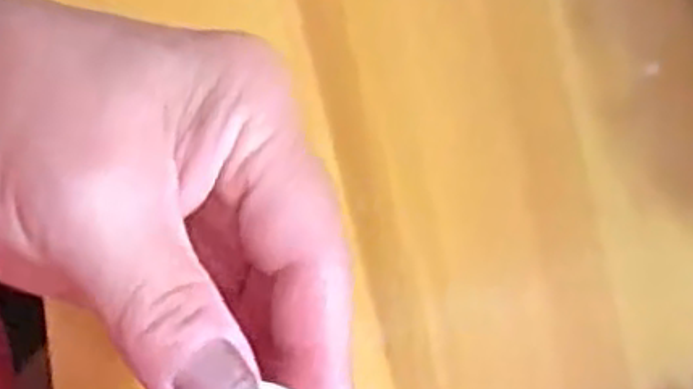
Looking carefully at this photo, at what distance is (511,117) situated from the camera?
34.0 centimetres

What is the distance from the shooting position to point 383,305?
314 mm

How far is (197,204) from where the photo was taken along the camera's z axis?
0.678ft

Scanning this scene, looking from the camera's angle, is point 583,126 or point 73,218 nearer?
point 73,218

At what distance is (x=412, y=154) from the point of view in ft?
1.097

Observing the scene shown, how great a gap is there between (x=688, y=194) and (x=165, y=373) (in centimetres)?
20.9

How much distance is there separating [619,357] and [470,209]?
0.065m

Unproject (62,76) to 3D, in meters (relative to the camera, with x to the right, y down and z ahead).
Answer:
(-0.055, -0.023, 0.195)

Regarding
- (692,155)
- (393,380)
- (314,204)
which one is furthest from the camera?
(692,155)

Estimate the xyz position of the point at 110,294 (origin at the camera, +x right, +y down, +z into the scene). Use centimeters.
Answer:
(-4.4, 1.9, 18.9)

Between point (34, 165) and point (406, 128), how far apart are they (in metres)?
0.170

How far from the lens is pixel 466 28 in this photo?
0.350m

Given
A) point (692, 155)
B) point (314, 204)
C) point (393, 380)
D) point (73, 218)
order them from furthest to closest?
point (692, 155)
point (393, 380)
point (314, 204)
point (73, 218)

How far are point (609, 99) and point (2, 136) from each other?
0.222 m

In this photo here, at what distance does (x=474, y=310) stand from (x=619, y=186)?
2.58 inches

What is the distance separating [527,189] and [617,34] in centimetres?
6.7

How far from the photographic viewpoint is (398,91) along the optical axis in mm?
341

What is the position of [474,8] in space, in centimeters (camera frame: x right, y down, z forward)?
(4.3, -6.2, 35.2)

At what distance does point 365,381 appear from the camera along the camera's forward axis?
11.96 inches

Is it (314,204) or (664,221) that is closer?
(314,204)

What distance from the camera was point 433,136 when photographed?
337 millimetres

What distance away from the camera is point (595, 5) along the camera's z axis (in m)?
0.358
